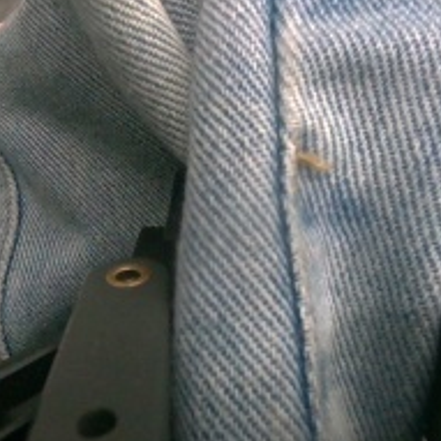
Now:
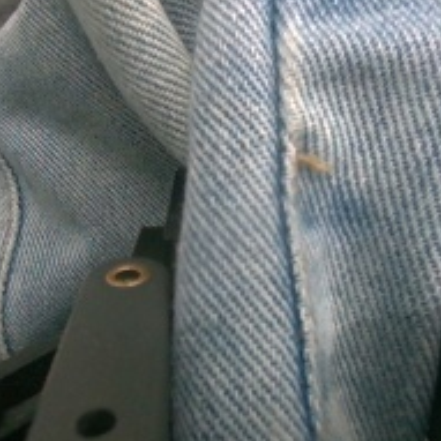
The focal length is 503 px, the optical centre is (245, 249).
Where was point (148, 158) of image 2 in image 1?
moved
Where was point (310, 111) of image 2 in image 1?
moved
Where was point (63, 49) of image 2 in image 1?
moved
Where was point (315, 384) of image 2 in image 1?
moved
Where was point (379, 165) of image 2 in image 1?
moved
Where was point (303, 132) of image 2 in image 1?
moved
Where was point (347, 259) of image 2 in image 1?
moved
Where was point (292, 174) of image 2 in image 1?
moved
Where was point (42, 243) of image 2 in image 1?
moved
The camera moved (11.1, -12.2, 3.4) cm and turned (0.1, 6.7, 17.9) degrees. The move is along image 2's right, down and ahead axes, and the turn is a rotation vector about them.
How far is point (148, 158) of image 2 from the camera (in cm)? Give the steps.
Same point in image 1: it moved, so can't triangulate
Depth by eye ~ 9.8 cm
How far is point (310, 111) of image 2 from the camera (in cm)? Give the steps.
Same point in image 1: it moved, so can't triangulate
Depth by eye ~ 7.0 cm
